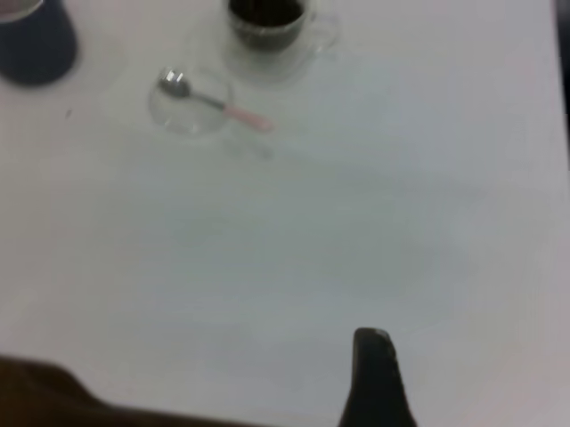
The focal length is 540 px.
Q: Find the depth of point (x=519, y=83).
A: 58.9 centimetres.
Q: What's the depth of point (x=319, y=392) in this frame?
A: 44.0 centimetres.
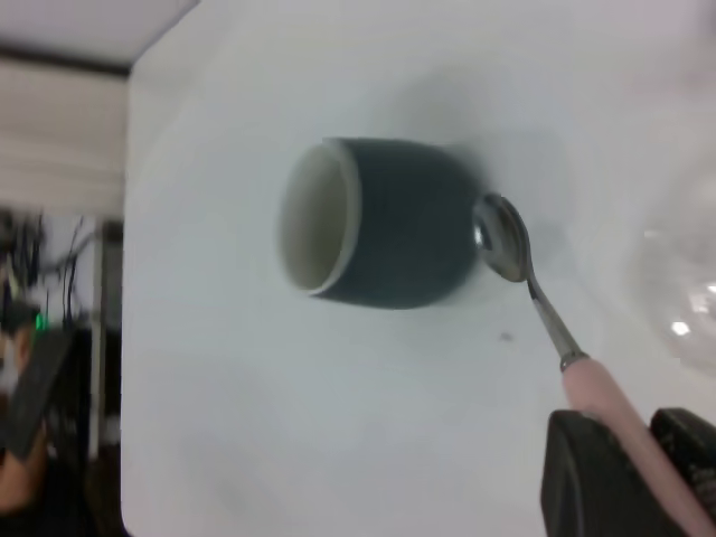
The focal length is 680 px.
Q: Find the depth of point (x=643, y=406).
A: 29.0 centimetres.
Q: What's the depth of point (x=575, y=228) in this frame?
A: 32.0 centimetres.
